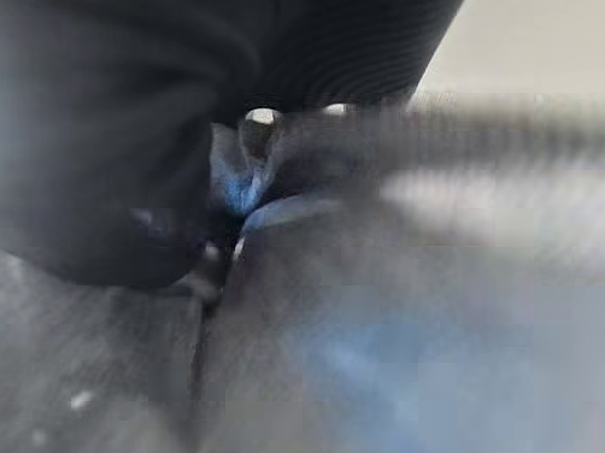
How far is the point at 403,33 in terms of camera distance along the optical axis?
78mm

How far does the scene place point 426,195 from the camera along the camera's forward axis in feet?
0.207

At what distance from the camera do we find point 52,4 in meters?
0.034

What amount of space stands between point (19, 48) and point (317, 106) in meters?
0.059

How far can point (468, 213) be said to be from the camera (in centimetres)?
6.8

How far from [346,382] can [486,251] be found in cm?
3.2

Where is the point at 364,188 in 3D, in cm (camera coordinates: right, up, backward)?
(1.0, 0.6, -6.3)

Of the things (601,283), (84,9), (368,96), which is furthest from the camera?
(368,96)

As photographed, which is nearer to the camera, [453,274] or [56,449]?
[56,449]

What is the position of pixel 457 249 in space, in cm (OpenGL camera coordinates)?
(2.6, -0.4, -6.6)

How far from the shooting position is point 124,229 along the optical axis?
6.1 cm

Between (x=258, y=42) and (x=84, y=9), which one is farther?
(x=258, y=42)

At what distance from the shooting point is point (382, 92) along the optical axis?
0.089 meters

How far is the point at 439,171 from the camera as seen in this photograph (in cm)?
6.4

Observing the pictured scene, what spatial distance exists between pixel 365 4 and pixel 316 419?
70 mm

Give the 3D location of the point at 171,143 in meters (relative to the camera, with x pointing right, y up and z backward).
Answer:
(-0.022, 0.014, -0.063)

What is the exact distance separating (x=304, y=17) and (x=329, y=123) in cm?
1.8

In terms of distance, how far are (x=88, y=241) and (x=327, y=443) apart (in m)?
0.048

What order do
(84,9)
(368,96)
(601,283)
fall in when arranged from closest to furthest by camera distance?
1. (84,9)
2. (601,283)
3. (368,96)

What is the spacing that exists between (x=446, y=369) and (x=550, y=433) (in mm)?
14

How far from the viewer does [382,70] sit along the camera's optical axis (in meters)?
0.084

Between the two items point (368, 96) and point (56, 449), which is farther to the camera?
point (368, 96)

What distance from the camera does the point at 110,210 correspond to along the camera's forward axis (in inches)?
2.44
